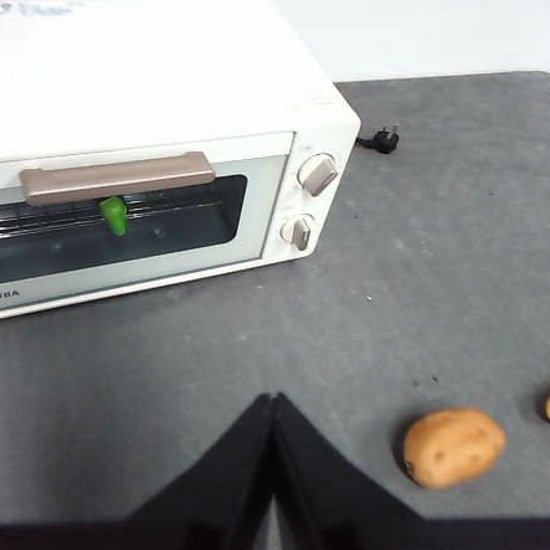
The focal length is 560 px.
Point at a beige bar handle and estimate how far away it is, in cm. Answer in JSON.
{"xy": [116, 180], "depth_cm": 39.9}
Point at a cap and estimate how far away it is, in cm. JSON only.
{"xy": [114, 215], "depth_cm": 47.5}
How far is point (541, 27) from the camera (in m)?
1.001
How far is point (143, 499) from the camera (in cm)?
45.8
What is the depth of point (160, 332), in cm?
55.8
